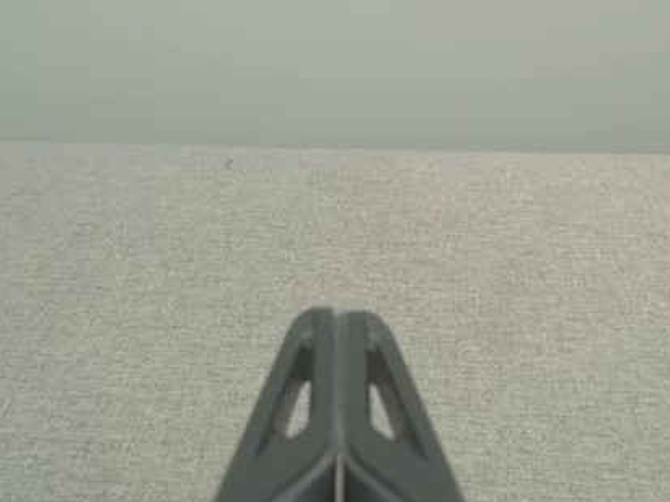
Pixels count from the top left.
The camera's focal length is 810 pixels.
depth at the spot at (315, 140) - 725 mm
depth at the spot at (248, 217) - 417 mm
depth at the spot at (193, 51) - 689 mm
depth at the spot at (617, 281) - 368 mm
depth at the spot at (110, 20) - 685 mm
